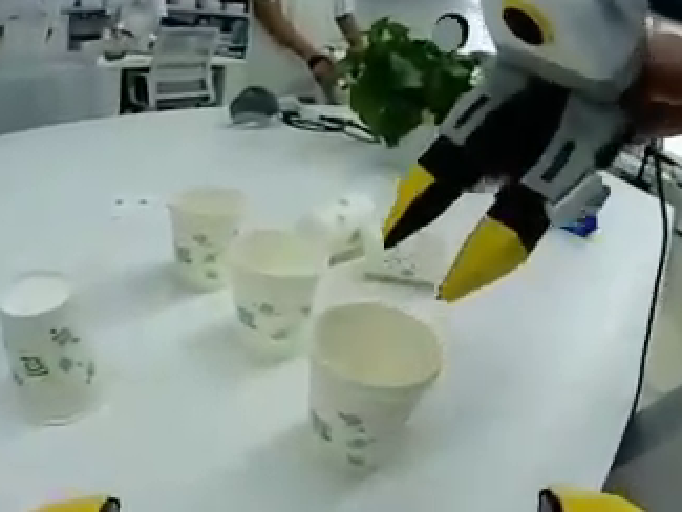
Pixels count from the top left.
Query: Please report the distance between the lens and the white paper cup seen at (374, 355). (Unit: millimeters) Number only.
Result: 239
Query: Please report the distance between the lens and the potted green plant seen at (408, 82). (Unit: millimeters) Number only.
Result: 739
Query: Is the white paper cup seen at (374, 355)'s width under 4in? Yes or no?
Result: yes
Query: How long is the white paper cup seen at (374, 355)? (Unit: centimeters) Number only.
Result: 9.0
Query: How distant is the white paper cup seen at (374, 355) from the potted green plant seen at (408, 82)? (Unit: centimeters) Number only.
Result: 66.5
